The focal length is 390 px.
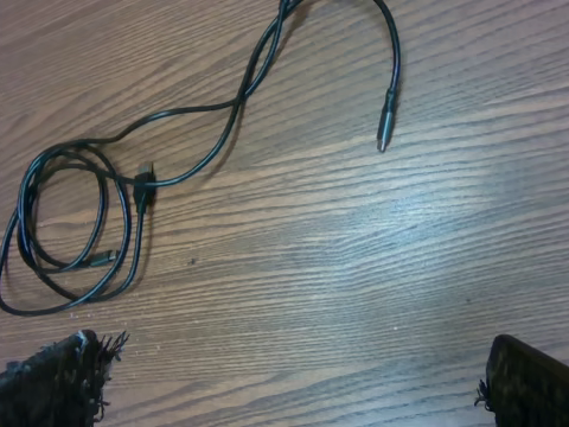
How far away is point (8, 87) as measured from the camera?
42.8 centimetres

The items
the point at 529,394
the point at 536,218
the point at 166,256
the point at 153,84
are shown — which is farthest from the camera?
the point at 153,84

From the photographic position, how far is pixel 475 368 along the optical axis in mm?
245

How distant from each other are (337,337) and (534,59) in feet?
0.78

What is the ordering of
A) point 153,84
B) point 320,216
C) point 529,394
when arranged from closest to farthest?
point 529,394
point 320,216
point 153,84

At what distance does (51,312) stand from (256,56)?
29.9cm

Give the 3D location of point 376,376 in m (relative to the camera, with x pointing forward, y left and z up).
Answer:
(0.266, -0.065, -0.114)

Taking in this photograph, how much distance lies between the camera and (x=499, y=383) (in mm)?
87

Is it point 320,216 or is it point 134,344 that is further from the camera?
point 134,344

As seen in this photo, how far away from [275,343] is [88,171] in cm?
24.3

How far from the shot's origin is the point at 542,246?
9.44 inches

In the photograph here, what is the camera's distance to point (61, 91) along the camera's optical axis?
401 millimetres

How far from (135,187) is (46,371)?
0.938ft

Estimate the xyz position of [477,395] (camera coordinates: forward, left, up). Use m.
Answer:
(0.243, -0.126, -0.118)

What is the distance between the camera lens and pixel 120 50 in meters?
0.38

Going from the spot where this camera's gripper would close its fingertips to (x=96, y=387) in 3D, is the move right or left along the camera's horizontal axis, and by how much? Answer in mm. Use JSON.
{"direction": "left", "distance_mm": 50}

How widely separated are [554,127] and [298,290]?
0.21 metres

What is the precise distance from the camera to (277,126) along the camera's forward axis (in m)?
0.31

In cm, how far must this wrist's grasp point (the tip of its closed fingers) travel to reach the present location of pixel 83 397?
5.1

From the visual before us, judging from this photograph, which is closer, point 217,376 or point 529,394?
point 529,394

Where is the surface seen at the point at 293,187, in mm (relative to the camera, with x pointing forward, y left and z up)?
(303, -7, 20)

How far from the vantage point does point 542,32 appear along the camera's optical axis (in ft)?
0.83

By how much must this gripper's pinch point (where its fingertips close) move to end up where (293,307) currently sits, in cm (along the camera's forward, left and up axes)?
(19.7, -0.3, -3.7)

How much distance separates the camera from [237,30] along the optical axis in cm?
33.7

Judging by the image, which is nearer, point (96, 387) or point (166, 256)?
point (96, 387)

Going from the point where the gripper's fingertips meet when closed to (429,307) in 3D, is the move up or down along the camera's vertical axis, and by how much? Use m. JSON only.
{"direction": "down", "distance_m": 0.030}

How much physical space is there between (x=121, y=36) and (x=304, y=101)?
20.8cm
